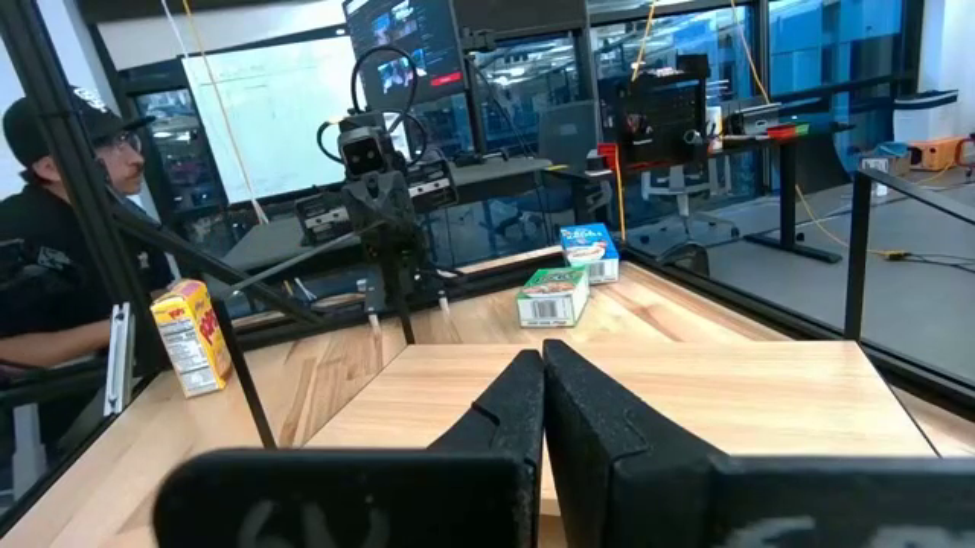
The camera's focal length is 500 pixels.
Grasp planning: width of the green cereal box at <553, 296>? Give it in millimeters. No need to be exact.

About 96 millimeters

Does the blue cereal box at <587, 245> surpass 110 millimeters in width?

No

